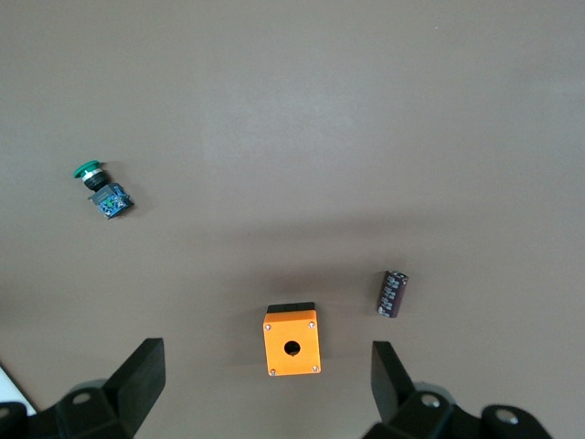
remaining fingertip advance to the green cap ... 33.1 cm
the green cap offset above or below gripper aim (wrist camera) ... 9.9 cm up
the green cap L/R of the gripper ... left
